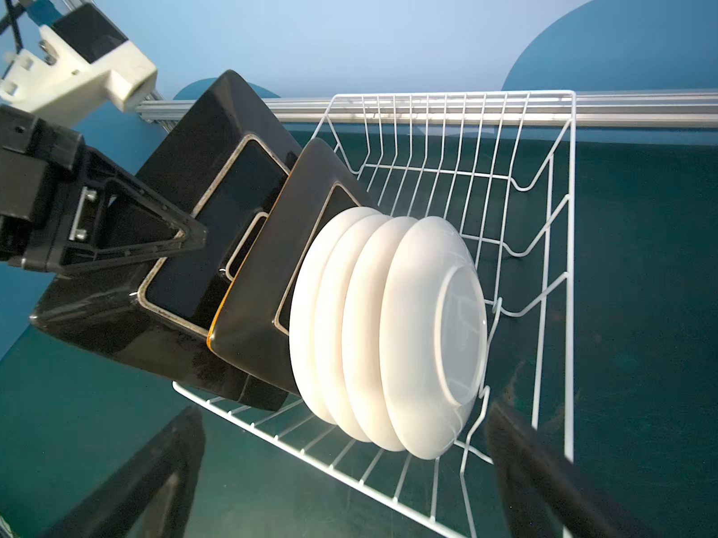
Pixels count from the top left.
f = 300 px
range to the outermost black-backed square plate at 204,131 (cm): 20.7
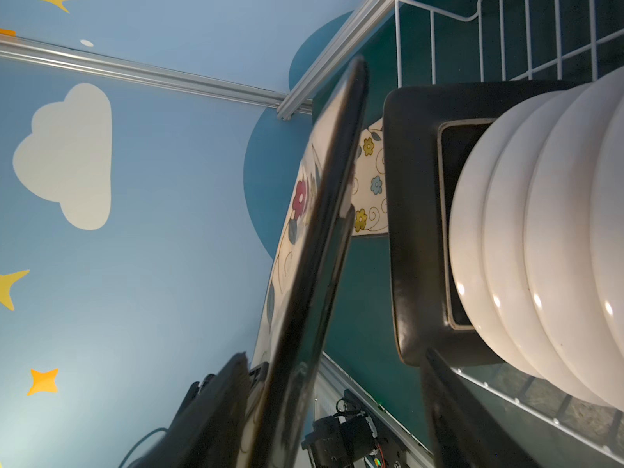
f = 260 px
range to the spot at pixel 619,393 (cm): 12.9
